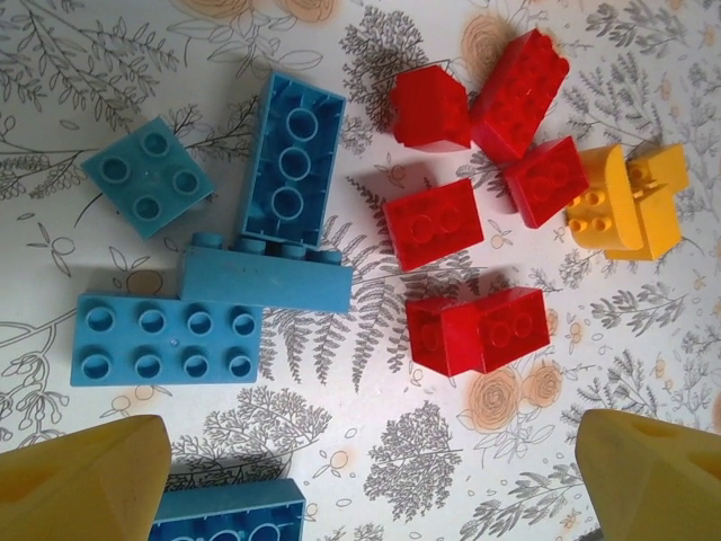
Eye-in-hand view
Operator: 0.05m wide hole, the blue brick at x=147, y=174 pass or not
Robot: Yes.
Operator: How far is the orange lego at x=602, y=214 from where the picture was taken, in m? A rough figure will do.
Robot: About 0.25m.
